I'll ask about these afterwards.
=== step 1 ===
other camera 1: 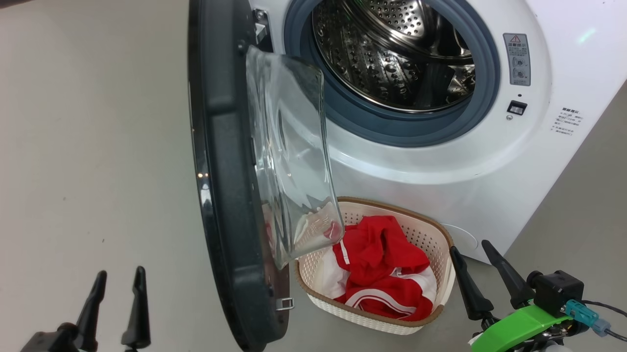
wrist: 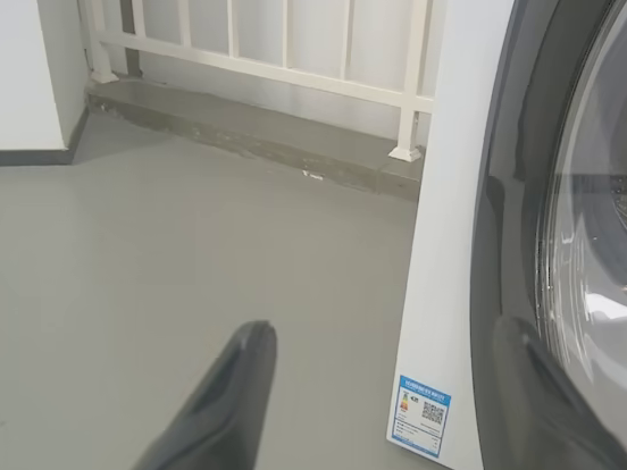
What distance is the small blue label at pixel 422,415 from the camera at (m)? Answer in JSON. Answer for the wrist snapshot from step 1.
{"estimate_m": 0.651}
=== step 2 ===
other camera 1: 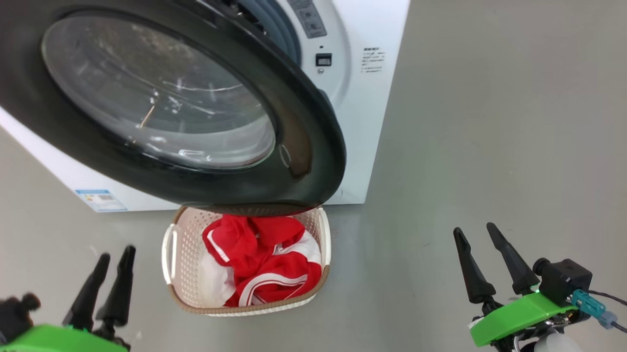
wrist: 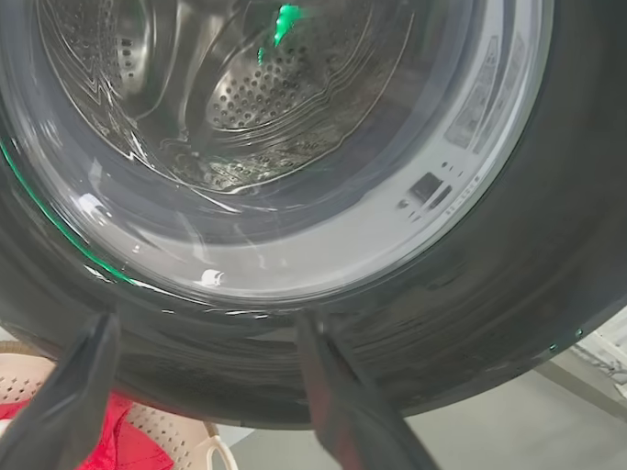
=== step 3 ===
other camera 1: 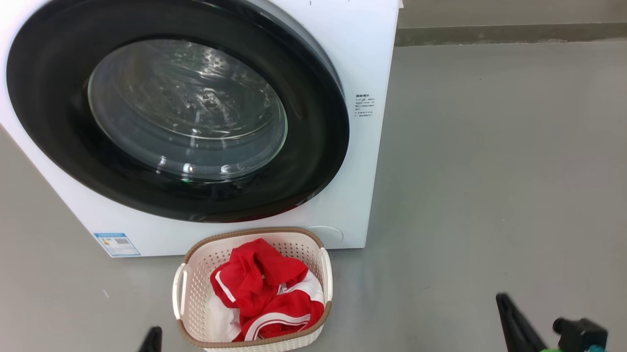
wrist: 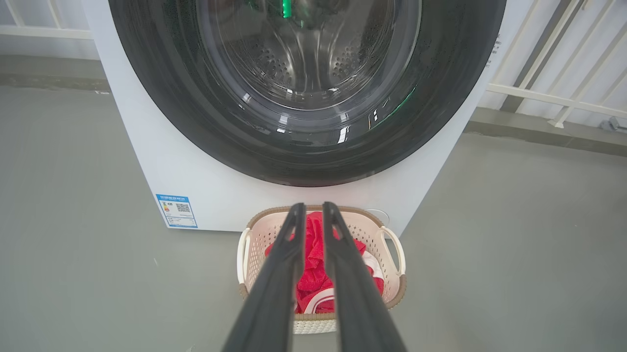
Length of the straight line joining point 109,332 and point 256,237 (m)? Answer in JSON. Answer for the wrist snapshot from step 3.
{"estimate_m": 0.300}
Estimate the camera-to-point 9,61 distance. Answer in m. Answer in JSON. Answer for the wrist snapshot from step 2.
{"estimate_m": 0.256}
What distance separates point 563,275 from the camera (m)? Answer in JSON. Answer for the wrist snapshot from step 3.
{"estimate_m": 0.597}
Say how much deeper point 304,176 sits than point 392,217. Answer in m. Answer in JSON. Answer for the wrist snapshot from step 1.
{"estimate_m": 0.195}
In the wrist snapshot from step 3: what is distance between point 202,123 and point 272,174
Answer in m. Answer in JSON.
{"estimate_m": 0.142}
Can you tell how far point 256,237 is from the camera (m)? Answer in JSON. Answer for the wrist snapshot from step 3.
{"estimate_m": 0.479}
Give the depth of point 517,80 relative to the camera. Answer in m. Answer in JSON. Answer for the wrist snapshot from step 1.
{"estimate_m": 0.432}
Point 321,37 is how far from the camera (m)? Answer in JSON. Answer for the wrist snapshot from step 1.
{"estimate_m": 1.349}
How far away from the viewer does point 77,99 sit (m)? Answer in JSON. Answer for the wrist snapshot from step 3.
{"estimate_m": 0.955}
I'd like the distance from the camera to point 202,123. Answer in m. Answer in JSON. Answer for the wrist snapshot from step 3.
{"estimate_m": 0.373}
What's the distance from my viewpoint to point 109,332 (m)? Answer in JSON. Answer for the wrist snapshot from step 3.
{"estimate_m": 0.404}
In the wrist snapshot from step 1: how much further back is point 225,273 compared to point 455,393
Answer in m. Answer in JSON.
{"estimate_m": 0.447}
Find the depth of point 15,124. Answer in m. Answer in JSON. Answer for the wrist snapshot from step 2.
{"estimate_m": 0.273}
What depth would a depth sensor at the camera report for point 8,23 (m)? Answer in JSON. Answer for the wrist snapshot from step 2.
{"estimate_m": 0.246}
